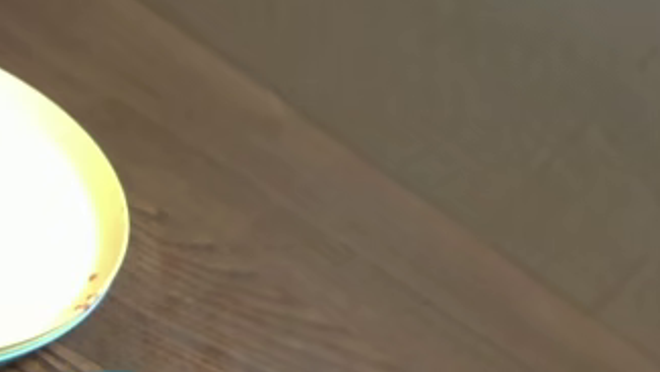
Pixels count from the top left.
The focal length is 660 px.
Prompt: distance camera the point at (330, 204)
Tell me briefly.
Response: In this image, the depth of the point at (330, 204) is roughly 52.0 cm.

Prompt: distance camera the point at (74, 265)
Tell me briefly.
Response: In this image, the depth of the point at (74, 265) is roughly 30.2 cm.

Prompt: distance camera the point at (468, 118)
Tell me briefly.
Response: In this image, the depth of the point at (468, 118) is roughly 60.9 cm.

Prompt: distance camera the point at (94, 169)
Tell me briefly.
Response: In this image, the depth of the point at (94, 169) is roughly 33.7 cm.

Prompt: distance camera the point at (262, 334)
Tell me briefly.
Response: In this image, the depth of the point at (262, 334) is roughly 35.9 cm.

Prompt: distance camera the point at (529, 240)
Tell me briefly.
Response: In this image, the depth of the point at (529, 240) is roughly 64.5 cm.

